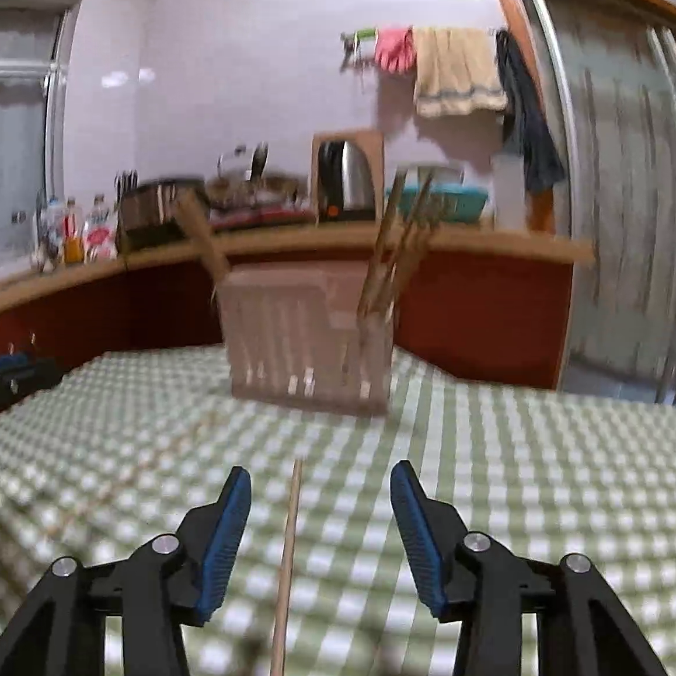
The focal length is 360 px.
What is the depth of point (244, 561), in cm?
21.2
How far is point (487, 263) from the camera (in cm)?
56.9
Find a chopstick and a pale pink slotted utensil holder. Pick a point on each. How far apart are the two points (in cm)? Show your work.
Chopstick: at (279, 646), depth: about 15.0 cm
Pale pink slotted utensil holder: at (298, 348), depth: about 34.9 cm
Gap in the image plane: about 17.2 cm
Depth gap = 34.9 - 15.0 = 19.9 cm
Distance = sqrt(gap in the image plane^2 + depth gap^2) = sqrt(17.2^2 + 19.9^2) = 26.3 cm
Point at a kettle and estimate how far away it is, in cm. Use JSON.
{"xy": [344, 172], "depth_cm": 73.5}
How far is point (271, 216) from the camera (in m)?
0.852
